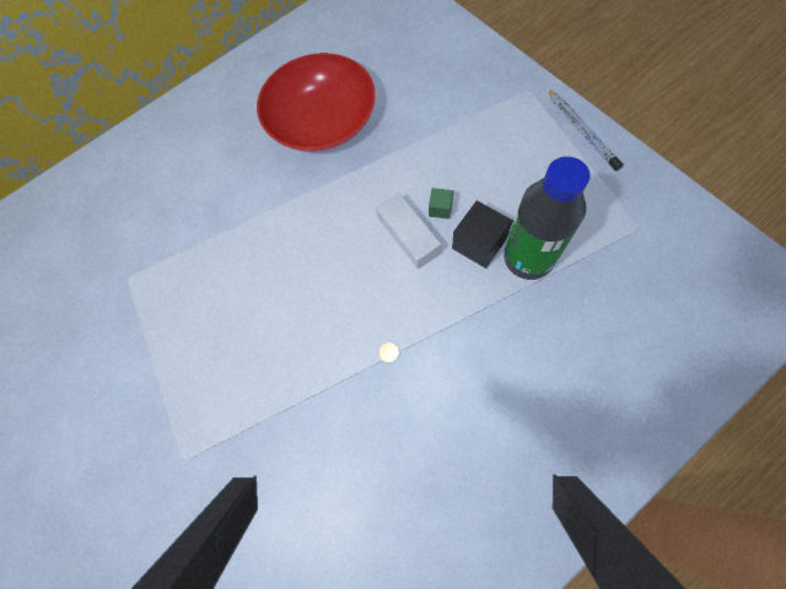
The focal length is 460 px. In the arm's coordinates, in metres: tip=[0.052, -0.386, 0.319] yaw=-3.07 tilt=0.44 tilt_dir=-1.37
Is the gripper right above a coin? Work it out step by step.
Coin: pixel (388, 352)
Going straight down, the gripper lands at: (422, 471)
Offset right in the image ≈ -0.029 m
Offset up in the image ≈ 0.105 m
Image right, in the arm's axes = (cos(yaw), sin(yaw)) = (cos(-3.07), sin(-3.07)) = (-0.997, -0.072)
Image up, in the arm's axes = (-sin(yaw), cos(yaw)) = (0.072, -0.997)
Move = offset right × image right + offset up × image up = -0.029 × (-0.997, -0.072) + 0.105 × (0.072, -0.997) = (0.036, -0.103) m
Goal = tip + move = (0.052, -0.386) + (0.036, -0.103) = (0.088, -0.489) m
Length of the move = √(0.036² + (-0.103)²) = 0.109 m
Lined up (within 0.02 m)? 0.109 ≥ 0.02, so no
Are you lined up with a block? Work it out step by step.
Block: pixel (482, 233)
Going straight down, the gripper lands at: (422, 471)
Offset right in the image ≈ 0.062 m
Offset up in the image ≈ 0.208 m
Image right, in the arm's axes = (cos(yaw), sin(yaw)) = (cos(-3.07), sin(-3.07)) = (-0.997, -0.072)
Image up, in the arm's axes = (-sin(yaw), cos(yaw)) = (0.072, -0.997)
Move = offset right × image right + offset up × image up = 0.062 × (-0.997, -0.072) + 0.208 × (0.072, -0.997) = (-0.047, -0.212) m
Goal = tip + move = (0.052, -0.386) + (-0.047, -0.212) = (0.005, -0.598) m
Length of the move = √((-0.047)² + (-0.212)²) = 0.217 m
Lined up (within 0.02 m)? 0.217 ≥ 0.02, so no
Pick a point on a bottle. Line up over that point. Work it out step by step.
Bottle: pixel (547, 219)
Going straight down, the gripper lands at: (422, 471)
Offset right in the image ≈ 0.103 m
Offset up in the image ≈ 0.183 m
Image right, in the arm's axes = (cos(yaw), sin(yaw)) = (cos(-3.07), sin(-3.07)) = (-0.997, -0.072)
Image up, in the arm's axes = (-sin(yaw), cos(yaw)) = (0.072, -0.997)
Move = offset right × image right + offset up × image up = 0.103 × (-0.997, -0.072) + 0.183 × (0.072, -0.997) = (-0.090, -0.190) m
Goal = tip + move = (0.052, -0.386) + (-0.090, -0.190) = (-0.038, -0.576) m
Length of the move = √((-0.090)² + (-0.190)²) = 0.210 m
Lined up already (within 0.02 m)? 0.210 ≥ 0.02, so no
